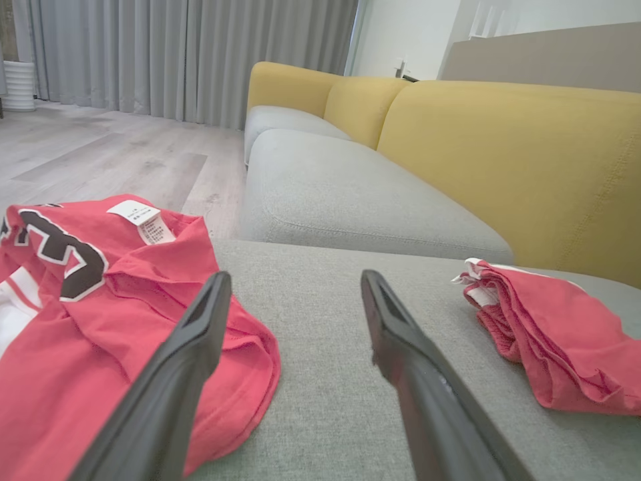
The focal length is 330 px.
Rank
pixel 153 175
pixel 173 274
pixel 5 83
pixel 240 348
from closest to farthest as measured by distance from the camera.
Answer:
1. pixel 240 348
2. pixel 173 274
3. pixel 153 175
4. pixel 5 83

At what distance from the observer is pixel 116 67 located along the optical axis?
298.8cm

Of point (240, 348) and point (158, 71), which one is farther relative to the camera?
point (158, 71)

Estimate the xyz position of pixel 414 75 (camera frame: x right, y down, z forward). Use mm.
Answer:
(561, -988, 2026)

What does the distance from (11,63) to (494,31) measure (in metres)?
3.15

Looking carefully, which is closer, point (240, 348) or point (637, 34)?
point (240, 348)

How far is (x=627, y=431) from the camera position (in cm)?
22.8

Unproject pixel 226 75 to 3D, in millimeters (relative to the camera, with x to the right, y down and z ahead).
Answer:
(-942, -1650, 3237)

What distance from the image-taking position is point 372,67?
270.9 centimetres

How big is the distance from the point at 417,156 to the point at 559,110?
0.54 m

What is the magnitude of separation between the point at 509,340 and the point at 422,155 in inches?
41.76

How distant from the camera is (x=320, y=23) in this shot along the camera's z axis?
3237mm

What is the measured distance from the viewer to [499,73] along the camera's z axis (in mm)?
1380

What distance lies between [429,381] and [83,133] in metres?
2.72

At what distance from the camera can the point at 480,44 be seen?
1513 mm

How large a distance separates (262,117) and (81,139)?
1.19 metres

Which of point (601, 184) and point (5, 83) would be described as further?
point (5, 83)

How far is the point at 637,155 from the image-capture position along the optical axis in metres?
0.62

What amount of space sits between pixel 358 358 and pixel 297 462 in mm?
89

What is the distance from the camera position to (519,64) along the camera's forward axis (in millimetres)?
1283

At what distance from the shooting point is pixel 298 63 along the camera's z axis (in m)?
3.33

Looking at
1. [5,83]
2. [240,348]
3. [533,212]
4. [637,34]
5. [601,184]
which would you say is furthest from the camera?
[5,83]

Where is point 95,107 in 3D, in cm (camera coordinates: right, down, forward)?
(-222.4, -132.5, 306.2)
